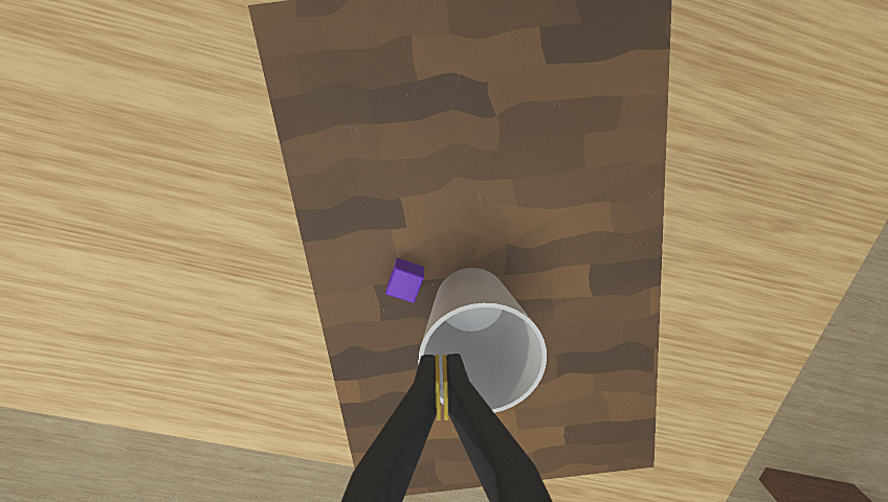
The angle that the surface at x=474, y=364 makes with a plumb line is 8°.
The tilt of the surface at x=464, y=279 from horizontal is 82°.
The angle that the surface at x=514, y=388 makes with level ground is 82°.
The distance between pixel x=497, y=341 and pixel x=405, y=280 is 89 millimeters.
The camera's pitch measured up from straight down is 20°.
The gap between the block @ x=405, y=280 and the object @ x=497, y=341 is 14 millimeters.
